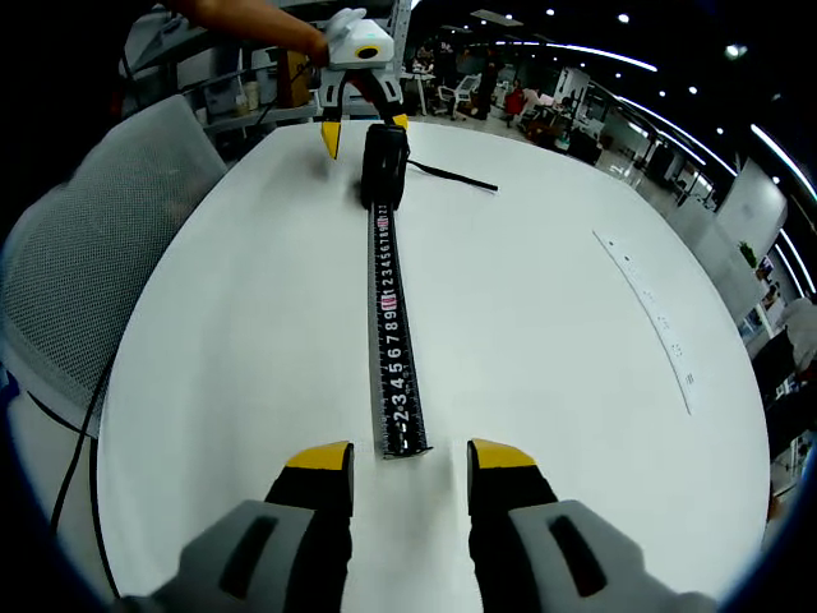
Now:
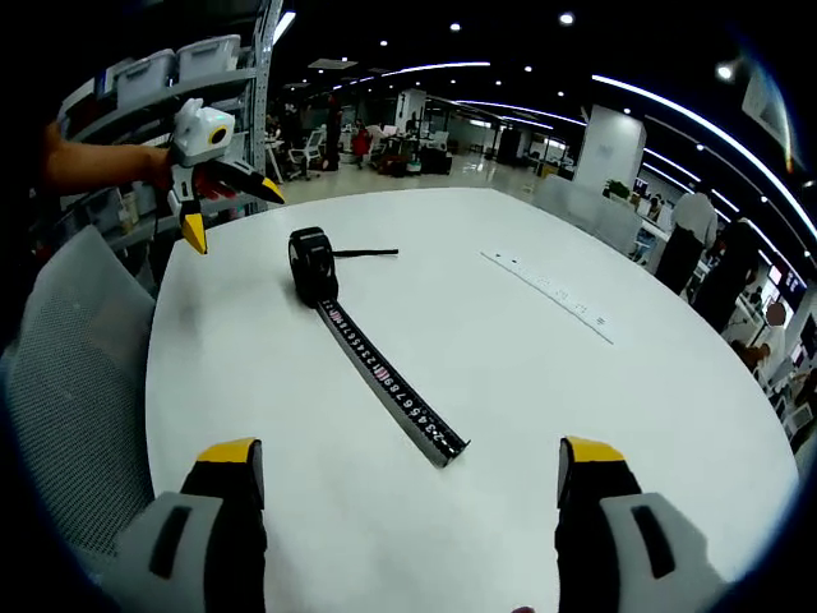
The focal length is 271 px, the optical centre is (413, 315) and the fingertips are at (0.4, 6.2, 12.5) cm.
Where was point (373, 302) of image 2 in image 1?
[438, 226]
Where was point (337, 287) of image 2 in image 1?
[401, 194]
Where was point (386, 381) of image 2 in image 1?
[387, 313]
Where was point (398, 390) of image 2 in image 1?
[394, 330]
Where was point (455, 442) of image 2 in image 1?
[415, 436]
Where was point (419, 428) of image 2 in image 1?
[383, 392]
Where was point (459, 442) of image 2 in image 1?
[419, 439]
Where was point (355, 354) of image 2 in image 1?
[374, 268]
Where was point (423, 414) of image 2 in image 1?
[402, 376]
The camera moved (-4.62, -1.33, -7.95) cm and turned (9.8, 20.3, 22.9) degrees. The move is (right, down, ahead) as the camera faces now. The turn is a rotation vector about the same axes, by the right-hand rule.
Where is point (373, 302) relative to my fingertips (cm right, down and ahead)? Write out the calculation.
Match in image 1: (438, 226)
Lens distortion: small
Corrected for the turn = (438, 226) rotated by (-9.8, -20.3, -22.9) degrees = (315, 288)
Disparity in x = 315 − 373 = -58 px
Pixels from centre = 315 − 413 = -98 px
Depth = (focal length × move right − pixels from centre × move ahead) ÷ disparity = (271 × (-4.62) − (-98) × (-7.95)) ÷ (-58) = (-1252.02 − 779.1) ÷ (-58) = -2031.12 ÷ (-58) = 35.0 cm
Right of the camera = (x − centre x) × depth ÷ focal length = (373 − 413) × 35.0 ÷ 271 = -5.2 cm
Down from the camera = (y − centre y) × depth ÷ focal length = (302 − 315) × 35.0 ÷ 271 = -1.7 cm
From the fingertips = (right, down, depth) − fingertips = (-5.2, -1.7, 35.0) − (0.4, 6.2, 12.5) = (-5.6, -7.9, 22.5) cm
Between the fingers? no
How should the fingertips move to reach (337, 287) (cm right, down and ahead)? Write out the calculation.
Match in image 1: (401, 194)
Lens distortion: small
Corrected for the turn = (401, 194) rotated by (-9.8, -20.3, -22.9) degrees = (264, 270)
Disparity in x = 264 − 337 = -73 px
Pixels from centre = 264 − 413 = -149 px
Depth = (focal length × move right − pixels from centre × move ahead) ÷ disparity = (271 × (-4.62) − (-149) × (-7.95)) ÷ (-73) = (-1252.02 − 1184.55) ÷ (-73) = -2436.57 ÷ (-73) = 33.4 cm
Right of the camera ≈ -9.7 cm
Down from the camera ≈ -3.5 cm
From the fingertips = (right, down, depth) − fingertips = (-9.7, -3.5, 33.4) − (0.4, 6.2, 12.5) = (-10.1, -9.7, 20.9) cm
Between the fingers? no
